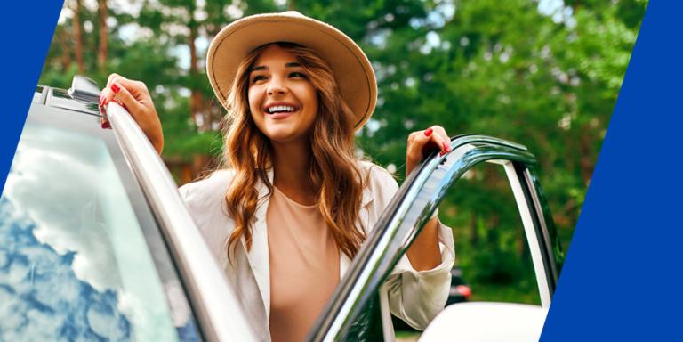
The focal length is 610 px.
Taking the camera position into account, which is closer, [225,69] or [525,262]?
[225,69]

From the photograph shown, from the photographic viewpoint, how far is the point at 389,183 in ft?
4.57

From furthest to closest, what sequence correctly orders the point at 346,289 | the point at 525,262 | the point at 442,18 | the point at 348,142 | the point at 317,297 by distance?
1. the point at 442,18
2. the point at 525,262
3. the point at 348,142
4. the point at 317,297
5. the point at 346,289

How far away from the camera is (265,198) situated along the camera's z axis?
4.18 ft

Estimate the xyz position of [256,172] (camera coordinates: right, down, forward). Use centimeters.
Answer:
(-19, 0, 133)

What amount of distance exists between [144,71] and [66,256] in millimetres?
6247

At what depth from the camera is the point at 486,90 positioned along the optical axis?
27.1 ft

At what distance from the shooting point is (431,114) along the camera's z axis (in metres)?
7.77

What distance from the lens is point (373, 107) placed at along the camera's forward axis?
1.56m

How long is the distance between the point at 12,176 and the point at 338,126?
0.71 meters

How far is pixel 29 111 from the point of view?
96 centimetres

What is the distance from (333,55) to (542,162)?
6378 millimetres

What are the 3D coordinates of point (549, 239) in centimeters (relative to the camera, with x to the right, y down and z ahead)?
(50, 17, 148)

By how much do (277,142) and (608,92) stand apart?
495cm

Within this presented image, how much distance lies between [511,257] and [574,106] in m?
2.45

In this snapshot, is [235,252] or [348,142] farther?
[348,142]

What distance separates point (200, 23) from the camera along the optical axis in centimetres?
604

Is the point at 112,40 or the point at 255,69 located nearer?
the point at 255,69

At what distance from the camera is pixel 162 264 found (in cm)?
75

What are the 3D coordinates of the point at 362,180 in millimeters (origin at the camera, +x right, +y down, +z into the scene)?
(48, 21, 1385)

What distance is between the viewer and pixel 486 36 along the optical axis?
8.72m

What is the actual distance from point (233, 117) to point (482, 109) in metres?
6.82

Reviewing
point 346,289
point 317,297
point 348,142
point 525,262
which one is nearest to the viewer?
point 346,289
